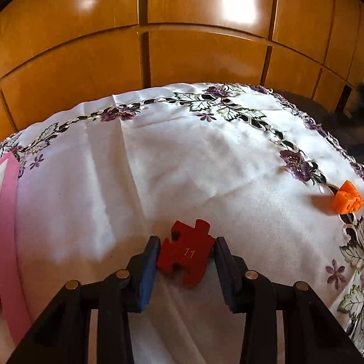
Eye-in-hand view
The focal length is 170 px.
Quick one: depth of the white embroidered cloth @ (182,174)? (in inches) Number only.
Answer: 7
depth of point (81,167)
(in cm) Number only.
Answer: 17
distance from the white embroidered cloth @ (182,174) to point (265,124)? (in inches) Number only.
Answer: 7
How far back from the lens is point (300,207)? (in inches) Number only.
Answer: 6
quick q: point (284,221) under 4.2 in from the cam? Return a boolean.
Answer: False
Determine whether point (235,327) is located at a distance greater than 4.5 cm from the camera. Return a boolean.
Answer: True
